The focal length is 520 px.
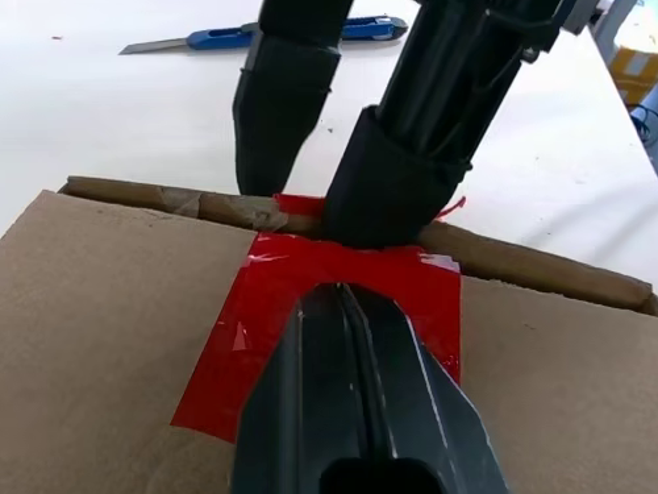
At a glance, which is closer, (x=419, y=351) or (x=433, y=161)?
(x=419, y=351)

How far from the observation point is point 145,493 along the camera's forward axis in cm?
7.6

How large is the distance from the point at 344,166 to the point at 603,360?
0.067 m

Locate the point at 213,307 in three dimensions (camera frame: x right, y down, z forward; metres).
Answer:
(-0.023, 0.012, 0.101)

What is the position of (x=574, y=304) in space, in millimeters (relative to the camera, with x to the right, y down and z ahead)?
(52, 12, 113)

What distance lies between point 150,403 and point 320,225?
0.054m

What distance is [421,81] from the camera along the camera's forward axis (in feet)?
0.343

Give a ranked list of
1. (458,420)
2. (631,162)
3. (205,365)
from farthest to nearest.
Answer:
(631,162)
(205,365)
(458,420)

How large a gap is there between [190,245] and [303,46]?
6.8 cm

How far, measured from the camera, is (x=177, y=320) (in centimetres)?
9.8

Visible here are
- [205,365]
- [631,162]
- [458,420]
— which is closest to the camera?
[458,420]

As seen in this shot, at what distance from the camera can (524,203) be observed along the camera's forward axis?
0.721 feet

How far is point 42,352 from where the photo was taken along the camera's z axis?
0.299ft

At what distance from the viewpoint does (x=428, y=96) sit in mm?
105

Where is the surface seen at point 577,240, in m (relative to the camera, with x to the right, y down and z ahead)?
(0.098, -0.002, 0.210)

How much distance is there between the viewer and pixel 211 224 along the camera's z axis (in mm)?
115

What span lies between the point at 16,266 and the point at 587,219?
0.206 metres

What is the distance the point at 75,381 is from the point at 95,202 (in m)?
0.043

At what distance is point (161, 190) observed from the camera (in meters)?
0.122

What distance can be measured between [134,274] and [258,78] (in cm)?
6.7

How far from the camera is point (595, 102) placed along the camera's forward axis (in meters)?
0.273

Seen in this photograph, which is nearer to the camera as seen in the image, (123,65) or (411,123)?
(411,123)
